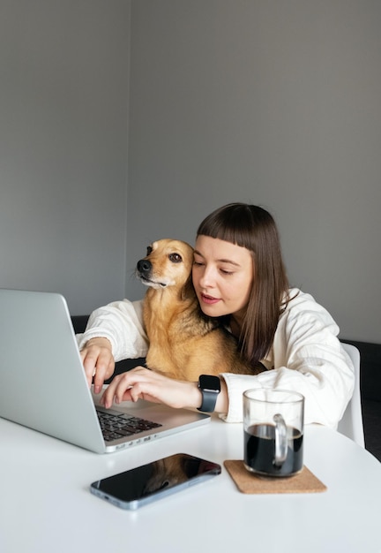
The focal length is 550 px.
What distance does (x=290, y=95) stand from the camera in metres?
2.92

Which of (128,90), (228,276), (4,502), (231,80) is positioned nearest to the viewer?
(4,502)

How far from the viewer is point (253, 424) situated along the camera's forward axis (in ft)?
2.38

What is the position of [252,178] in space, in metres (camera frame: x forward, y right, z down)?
(3.10, 0.35, -0.55)

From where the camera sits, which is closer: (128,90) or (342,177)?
(342,177)

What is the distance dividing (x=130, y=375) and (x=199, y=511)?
13.8 inches

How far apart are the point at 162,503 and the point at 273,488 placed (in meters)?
0.14

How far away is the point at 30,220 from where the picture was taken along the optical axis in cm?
333

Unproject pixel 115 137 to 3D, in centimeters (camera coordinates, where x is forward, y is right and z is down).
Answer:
(381, -51, -95)

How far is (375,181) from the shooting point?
2.60m

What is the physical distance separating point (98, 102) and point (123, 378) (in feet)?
10.1

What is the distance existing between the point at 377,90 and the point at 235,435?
217 cm

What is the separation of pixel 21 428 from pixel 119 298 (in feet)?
10.1

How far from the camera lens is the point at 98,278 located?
379 cm

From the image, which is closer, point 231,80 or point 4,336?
point 4,336

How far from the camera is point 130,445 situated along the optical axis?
2.75 ft

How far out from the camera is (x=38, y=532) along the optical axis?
0.57m

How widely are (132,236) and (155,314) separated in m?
2.37

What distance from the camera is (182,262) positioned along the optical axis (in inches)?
60.3

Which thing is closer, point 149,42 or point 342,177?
point 342,177

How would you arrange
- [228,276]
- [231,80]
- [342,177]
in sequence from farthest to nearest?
[231,80], [342,177], [228,276]

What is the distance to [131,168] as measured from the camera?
386cm

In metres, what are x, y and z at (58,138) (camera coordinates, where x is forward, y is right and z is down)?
(3.46, -0.82, -0.86)
